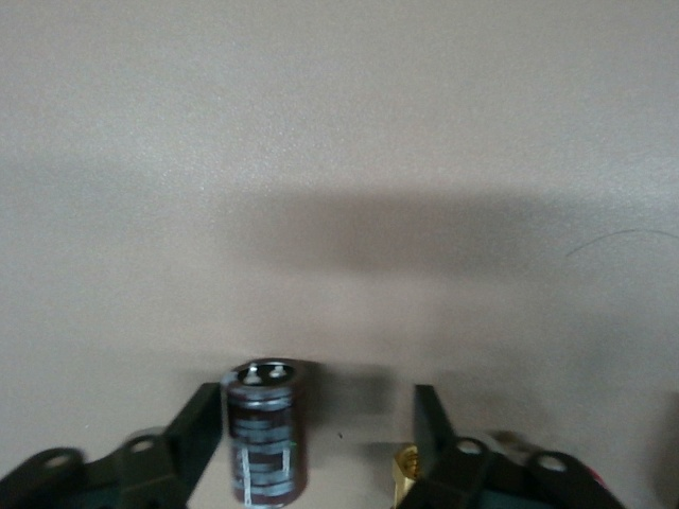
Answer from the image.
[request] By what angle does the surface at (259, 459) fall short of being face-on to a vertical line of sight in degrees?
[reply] 7
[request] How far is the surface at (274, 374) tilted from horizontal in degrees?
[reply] 88
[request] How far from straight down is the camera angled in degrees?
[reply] 8
